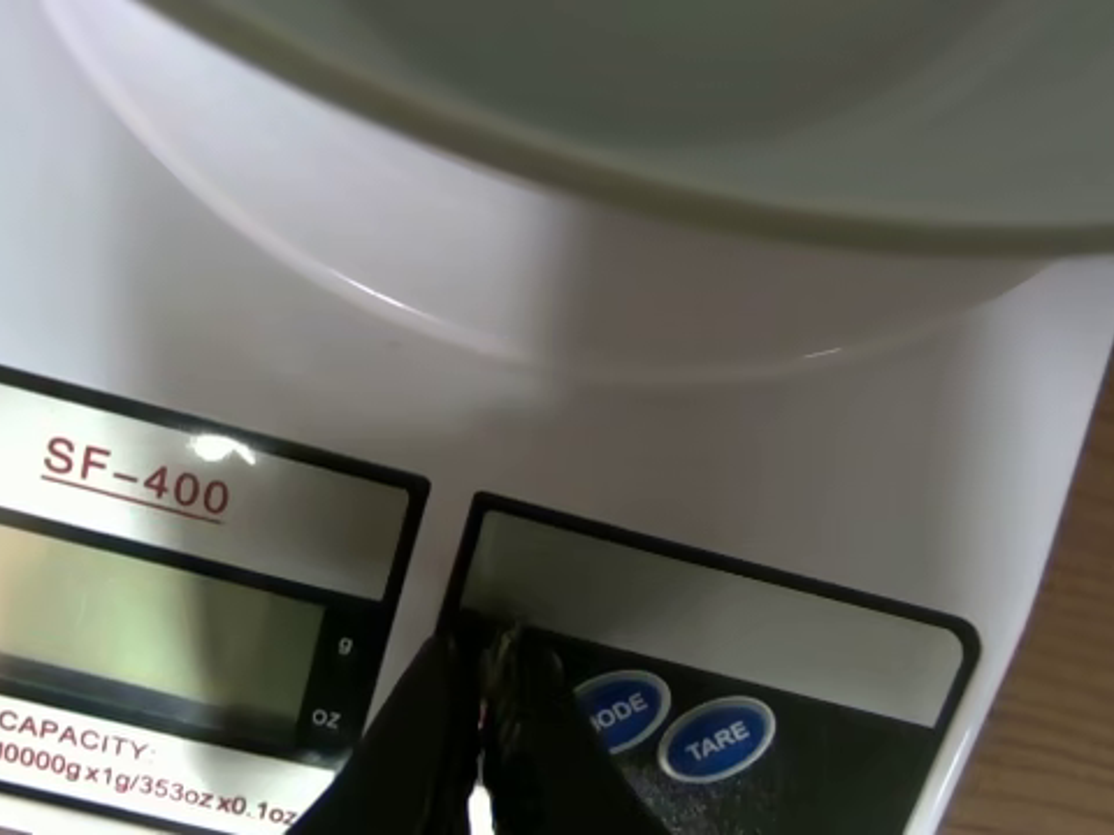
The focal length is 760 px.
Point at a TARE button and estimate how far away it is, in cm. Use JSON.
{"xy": [718, 743], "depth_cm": 9.7}
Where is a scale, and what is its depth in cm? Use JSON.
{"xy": [12, 302], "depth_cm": 8.7}
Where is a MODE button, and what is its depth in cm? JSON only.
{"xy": [613, 710], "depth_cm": 9.6}
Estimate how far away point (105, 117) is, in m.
0.09
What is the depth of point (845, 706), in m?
0.10
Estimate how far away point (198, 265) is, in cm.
8.8
